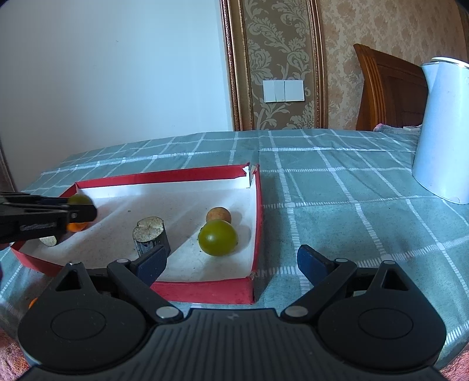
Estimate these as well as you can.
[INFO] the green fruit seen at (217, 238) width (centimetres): 3.4
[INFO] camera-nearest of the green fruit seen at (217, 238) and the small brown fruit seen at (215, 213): green fruit
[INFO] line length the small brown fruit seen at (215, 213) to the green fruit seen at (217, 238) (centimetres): 4.2
